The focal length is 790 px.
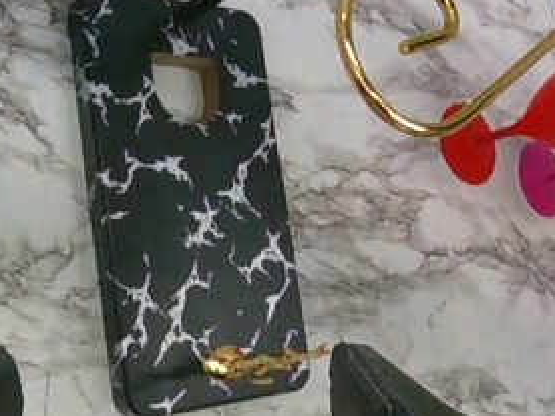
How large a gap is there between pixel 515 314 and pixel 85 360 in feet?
1.371

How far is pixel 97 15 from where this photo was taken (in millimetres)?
478

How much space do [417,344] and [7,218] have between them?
0.339 meters

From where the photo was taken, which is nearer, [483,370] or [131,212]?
[131,212]

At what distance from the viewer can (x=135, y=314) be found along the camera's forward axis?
1.481 ft

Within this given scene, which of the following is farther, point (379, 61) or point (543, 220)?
point (543, 220)

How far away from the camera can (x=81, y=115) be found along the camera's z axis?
47.1cm

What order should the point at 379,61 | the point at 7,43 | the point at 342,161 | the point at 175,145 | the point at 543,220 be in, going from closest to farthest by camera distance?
the point at 7,43 < the point at 175,145 < the point at 342,161 < the point at 379,61 < the point at 543,220

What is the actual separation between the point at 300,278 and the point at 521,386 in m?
0.261

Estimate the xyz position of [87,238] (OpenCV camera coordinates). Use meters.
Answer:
(-0.113, 0.018, 0.462)

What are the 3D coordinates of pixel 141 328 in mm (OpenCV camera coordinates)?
(-79, 70, 452)

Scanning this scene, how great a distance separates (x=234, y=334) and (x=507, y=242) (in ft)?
1.091

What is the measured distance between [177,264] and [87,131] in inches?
3.79

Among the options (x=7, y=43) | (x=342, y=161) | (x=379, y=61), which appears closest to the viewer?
(x=7, y=43)

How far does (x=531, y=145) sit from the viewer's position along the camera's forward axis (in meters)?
0.773

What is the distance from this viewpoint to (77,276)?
45.3cm

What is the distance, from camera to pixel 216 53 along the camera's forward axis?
531 millimetres

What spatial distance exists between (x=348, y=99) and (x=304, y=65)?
4.8 cm

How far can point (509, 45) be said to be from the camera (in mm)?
794

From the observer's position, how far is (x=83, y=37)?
0.471 m

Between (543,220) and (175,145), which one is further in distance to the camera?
(543,220)

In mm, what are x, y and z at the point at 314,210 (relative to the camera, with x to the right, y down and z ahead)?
(26, 2, 585)

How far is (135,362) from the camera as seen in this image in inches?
17.52
